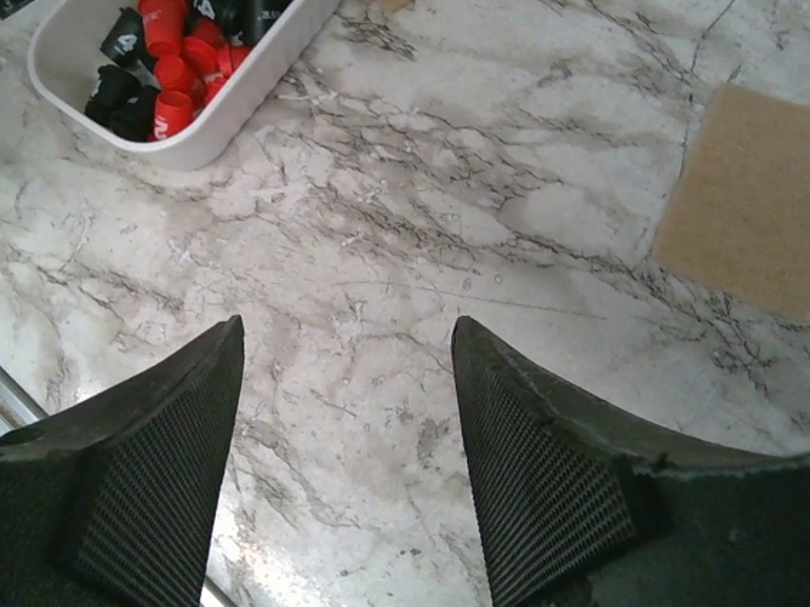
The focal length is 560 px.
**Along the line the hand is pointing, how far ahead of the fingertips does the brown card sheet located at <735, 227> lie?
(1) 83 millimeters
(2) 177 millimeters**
2

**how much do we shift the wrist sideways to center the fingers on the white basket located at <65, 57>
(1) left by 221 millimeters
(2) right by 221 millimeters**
1

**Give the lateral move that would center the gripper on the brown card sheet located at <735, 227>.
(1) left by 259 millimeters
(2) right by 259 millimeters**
2

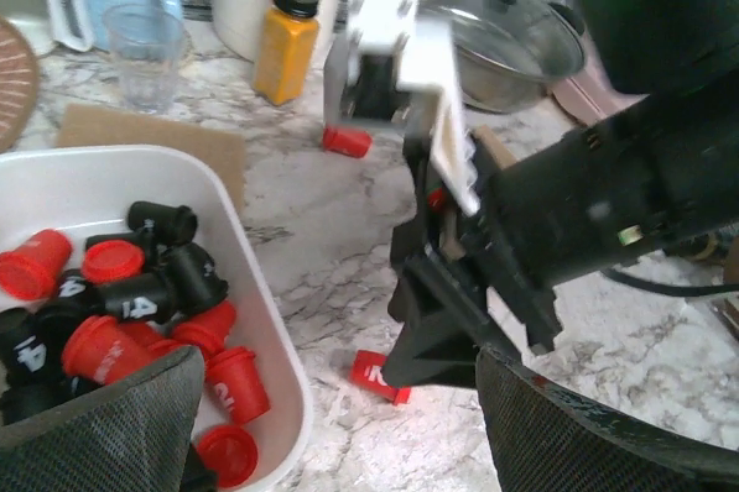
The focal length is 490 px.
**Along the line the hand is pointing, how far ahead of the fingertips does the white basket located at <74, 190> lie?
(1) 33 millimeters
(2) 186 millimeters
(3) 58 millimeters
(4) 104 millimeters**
2

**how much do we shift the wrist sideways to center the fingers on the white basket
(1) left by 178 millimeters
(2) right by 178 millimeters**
1

